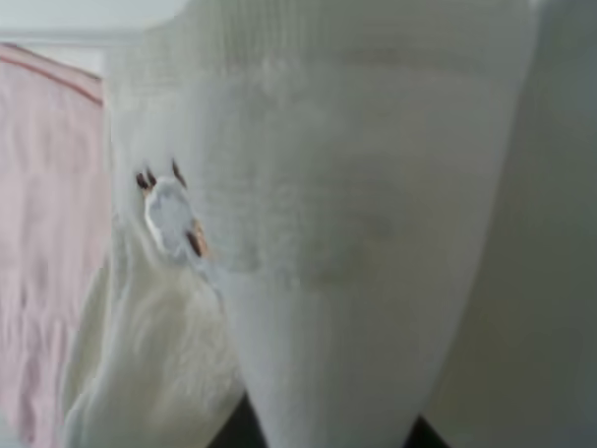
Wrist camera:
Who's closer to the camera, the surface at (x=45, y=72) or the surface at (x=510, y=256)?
The surface at (x=510, y=256)
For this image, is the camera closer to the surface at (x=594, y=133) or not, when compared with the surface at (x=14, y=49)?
Yes
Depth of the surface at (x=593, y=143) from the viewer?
5.6 in
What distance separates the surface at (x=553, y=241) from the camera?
6.0 in
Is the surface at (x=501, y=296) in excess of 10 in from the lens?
No
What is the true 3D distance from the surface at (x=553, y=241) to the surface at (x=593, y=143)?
1.0 in
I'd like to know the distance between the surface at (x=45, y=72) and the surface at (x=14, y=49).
1.6 in
